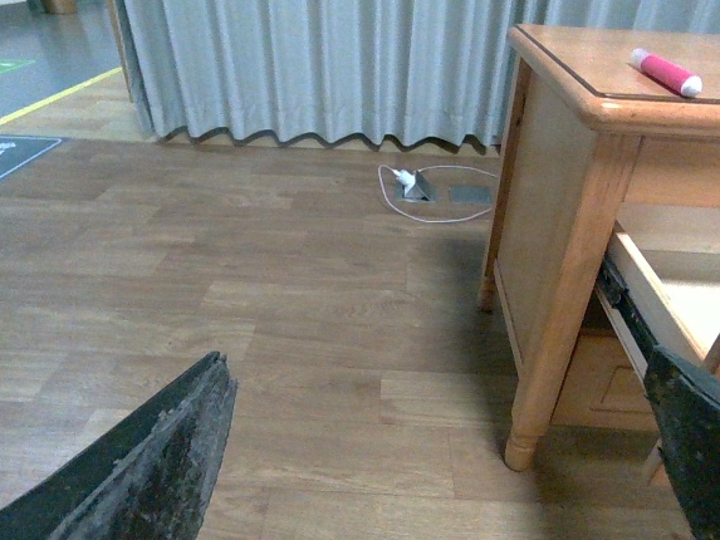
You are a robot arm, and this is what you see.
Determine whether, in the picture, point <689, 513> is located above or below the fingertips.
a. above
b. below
b
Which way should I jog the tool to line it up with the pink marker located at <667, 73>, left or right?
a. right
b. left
a
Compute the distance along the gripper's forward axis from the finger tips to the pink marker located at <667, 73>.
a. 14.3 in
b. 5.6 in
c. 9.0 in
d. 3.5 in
a
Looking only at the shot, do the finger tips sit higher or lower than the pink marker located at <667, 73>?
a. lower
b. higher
a
